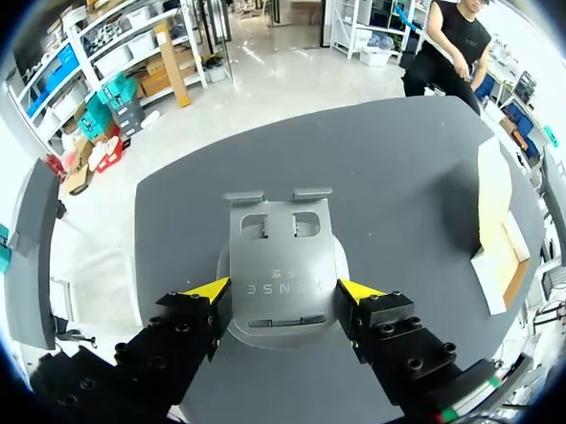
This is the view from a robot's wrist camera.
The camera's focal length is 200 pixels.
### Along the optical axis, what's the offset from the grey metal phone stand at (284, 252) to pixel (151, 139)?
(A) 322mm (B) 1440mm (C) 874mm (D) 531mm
B

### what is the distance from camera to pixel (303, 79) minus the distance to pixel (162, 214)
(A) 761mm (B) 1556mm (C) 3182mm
B

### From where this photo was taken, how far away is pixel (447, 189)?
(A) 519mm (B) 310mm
B

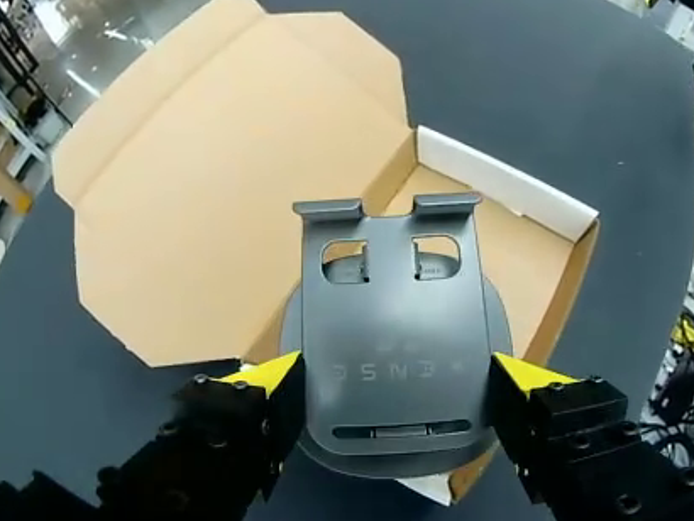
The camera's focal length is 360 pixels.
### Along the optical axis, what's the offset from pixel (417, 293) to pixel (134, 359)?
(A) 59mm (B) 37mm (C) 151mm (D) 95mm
C

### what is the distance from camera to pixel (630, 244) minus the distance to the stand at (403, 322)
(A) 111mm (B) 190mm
A

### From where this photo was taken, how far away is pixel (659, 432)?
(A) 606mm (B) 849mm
A

